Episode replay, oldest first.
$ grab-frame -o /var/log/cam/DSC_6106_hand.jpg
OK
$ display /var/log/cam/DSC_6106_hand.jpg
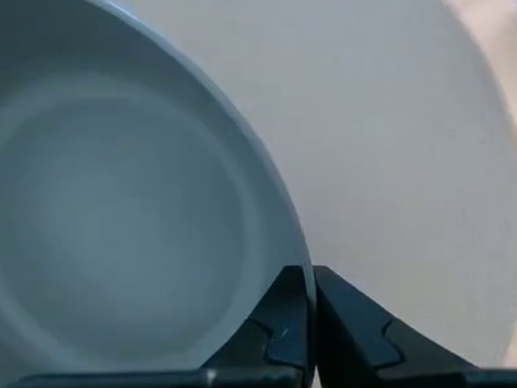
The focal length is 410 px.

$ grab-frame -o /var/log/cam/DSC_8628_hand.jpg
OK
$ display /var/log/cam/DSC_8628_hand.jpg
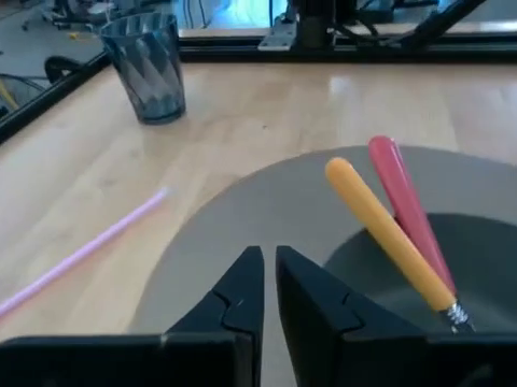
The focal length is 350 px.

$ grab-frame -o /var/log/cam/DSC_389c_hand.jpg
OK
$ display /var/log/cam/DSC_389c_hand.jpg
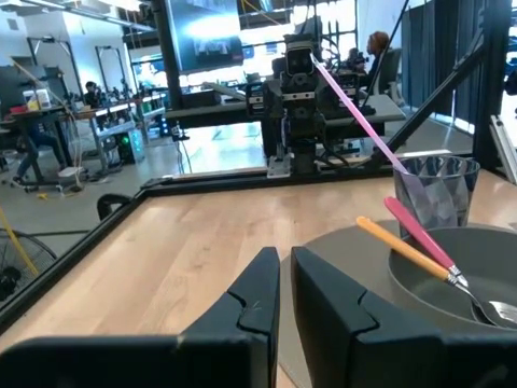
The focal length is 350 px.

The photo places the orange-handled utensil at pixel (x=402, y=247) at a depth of 34 cm.
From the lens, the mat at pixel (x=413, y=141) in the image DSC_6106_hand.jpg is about 20 cm away.
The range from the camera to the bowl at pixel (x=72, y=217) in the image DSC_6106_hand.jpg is 14 cm.
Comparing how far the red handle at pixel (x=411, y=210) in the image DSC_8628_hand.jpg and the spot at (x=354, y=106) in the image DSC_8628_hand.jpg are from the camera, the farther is the spot at (x=354, y=106) in the image DSC_8628_hand.jpg.
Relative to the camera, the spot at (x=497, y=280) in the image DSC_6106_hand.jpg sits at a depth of 19 cm.
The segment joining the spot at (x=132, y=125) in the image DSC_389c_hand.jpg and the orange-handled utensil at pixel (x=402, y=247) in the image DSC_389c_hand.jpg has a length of 493 cm.
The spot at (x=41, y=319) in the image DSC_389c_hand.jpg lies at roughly 41 cm from the camera.
